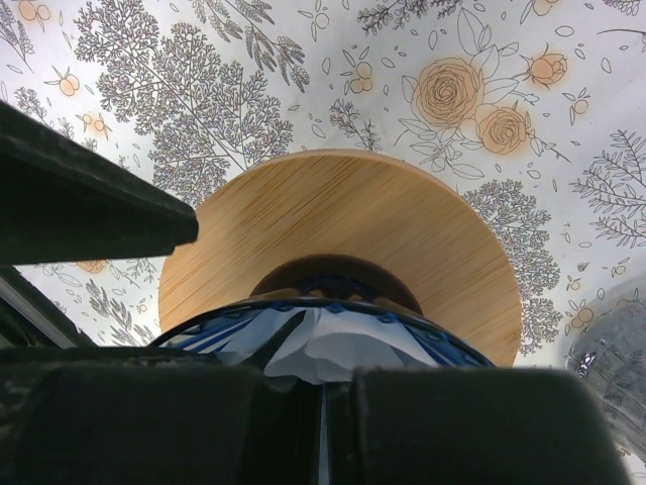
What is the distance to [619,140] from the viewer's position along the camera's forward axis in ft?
0.759

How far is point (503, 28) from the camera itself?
219mm

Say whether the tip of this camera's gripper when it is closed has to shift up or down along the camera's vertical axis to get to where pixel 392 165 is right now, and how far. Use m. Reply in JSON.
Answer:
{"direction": "up", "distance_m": 0.042}

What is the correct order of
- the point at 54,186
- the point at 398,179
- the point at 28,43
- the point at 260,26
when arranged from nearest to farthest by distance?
the point at 54,186 → the point at 398,179 → the point at 260,26 → the point at 28,43

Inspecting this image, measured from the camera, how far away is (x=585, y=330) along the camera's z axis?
0.273 meters

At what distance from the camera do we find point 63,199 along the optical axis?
0.068 metres

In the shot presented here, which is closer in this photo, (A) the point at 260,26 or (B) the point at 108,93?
(A) the point at 260,26

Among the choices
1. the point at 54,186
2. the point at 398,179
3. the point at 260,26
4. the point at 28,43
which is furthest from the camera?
the point at 28,43

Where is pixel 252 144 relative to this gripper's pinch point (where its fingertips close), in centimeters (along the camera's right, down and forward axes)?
(-4.7, -8.6, 11.0)

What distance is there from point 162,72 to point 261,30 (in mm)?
71

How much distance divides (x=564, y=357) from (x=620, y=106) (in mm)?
171

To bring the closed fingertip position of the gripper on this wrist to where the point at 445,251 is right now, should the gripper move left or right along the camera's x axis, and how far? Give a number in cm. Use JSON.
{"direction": "right", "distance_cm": 3.7}

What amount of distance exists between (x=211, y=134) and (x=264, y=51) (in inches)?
2.49

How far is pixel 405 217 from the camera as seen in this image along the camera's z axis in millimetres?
116

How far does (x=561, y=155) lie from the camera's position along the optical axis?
0.238m

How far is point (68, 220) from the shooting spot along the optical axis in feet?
0.242

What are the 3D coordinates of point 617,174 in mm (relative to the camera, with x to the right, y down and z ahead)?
(176, -44, 238)

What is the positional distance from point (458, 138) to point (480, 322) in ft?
0.498

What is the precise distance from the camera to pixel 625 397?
0.742 ft

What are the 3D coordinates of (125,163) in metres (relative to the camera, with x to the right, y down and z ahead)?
(-0.141, -0.058, 0.275)

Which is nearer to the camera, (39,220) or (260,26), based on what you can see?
(39,220)

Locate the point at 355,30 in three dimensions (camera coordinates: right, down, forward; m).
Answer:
(0.017, -0.126, 0.229)

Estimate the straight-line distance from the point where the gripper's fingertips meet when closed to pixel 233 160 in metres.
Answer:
0.152

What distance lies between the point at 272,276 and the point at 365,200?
0.124ft

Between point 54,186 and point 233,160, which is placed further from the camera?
point 233,160

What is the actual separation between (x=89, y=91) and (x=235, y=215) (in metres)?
0.214

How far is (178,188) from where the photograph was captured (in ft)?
0.907
